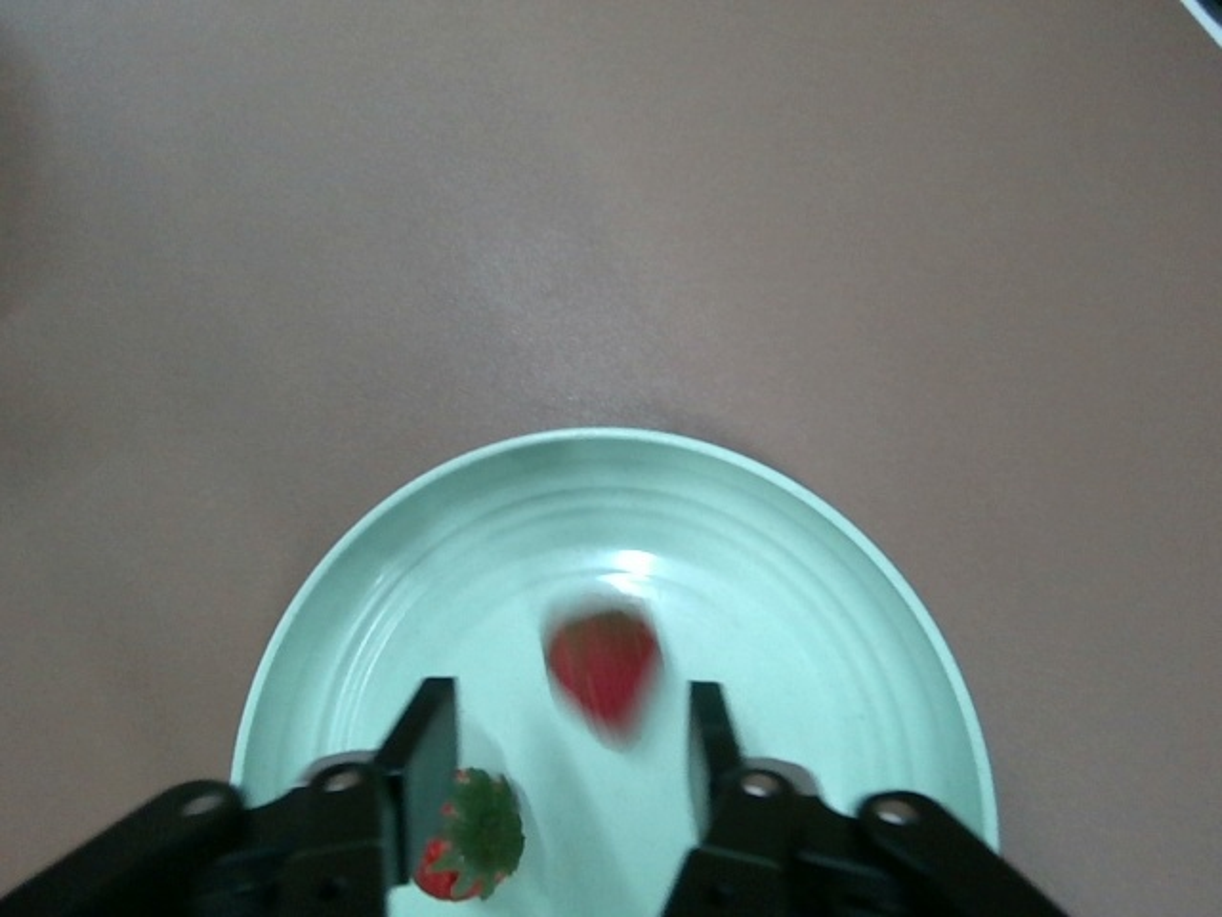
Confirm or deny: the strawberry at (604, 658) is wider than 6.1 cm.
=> No.
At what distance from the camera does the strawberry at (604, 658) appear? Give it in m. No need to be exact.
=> Looks like 0.21 m.
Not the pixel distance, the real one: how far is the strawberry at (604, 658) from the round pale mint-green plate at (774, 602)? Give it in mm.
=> Roughly 51 mm in a straight line.
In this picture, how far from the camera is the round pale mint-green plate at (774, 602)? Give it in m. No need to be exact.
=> About 0.21 m from the camera.
